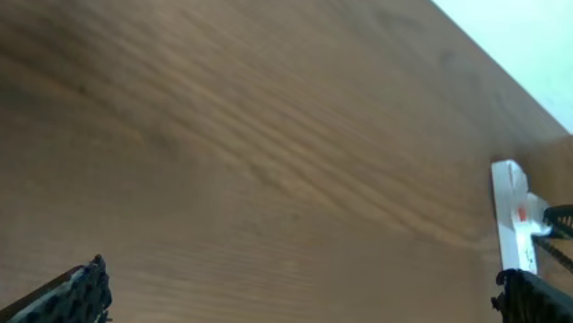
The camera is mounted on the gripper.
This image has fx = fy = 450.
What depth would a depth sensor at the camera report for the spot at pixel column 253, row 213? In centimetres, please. about 32.5cm
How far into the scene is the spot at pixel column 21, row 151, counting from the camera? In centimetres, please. about 23.3cm
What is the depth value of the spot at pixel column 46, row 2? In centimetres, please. about 25.6cm
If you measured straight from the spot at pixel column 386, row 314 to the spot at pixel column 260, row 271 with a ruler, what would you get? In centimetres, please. about 15.0cm
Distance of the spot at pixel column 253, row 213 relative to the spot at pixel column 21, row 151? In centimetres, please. about 15.0cm
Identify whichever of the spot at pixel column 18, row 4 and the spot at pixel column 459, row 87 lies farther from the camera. the spot at pixel column 459, row 87
